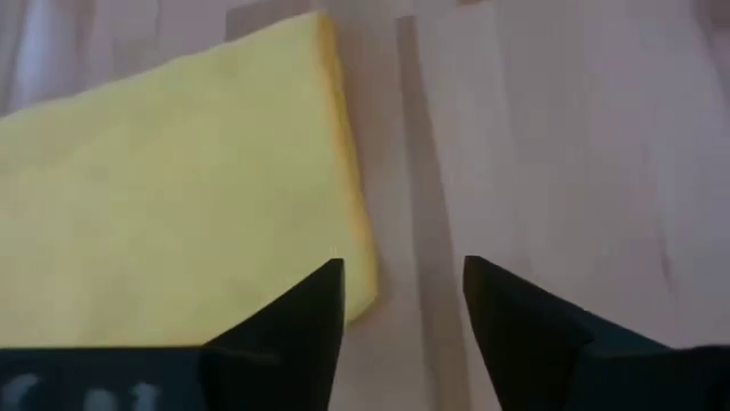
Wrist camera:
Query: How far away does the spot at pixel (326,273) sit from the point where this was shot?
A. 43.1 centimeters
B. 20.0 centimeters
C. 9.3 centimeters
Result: C.
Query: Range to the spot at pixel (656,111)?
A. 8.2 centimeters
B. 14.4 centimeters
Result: B.
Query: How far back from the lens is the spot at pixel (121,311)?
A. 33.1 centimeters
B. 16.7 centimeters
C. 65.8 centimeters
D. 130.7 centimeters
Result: B.
